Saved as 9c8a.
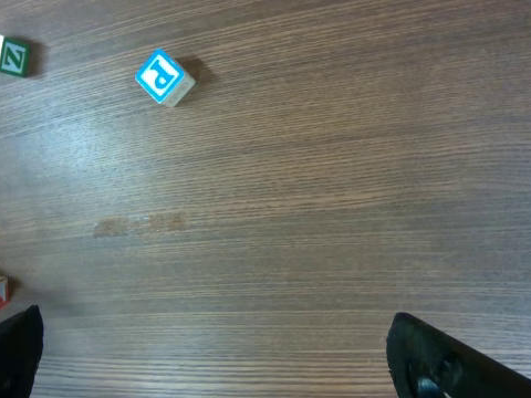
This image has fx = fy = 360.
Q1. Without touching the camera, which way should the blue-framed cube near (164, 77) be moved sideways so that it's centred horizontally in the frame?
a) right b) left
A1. a

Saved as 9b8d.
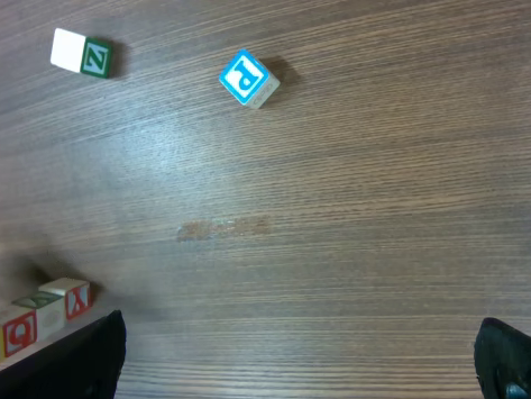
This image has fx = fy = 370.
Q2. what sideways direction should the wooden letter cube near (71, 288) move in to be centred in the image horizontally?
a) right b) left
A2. a

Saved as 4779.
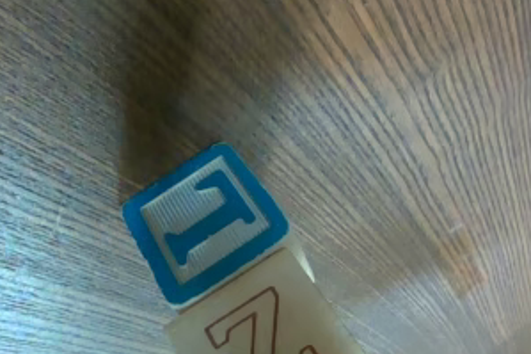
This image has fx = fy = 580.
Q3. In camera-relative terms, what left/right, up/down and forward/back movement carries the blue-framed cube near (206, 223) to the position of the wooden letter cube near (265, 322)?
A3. Right 1.1 centimeters, down 1.8 centimeters and back 1.3 centimeters

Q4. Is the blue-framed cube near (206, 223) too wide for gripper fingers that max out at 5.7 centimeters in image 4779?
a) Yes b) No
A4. b

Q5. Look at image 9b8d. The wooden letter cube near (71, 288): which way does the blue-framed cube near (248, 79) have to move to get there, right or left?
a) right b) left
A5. b

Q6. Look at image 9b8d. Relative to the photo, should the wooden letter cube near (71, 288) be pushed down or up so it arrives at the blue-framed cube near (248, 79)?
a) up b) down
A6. a

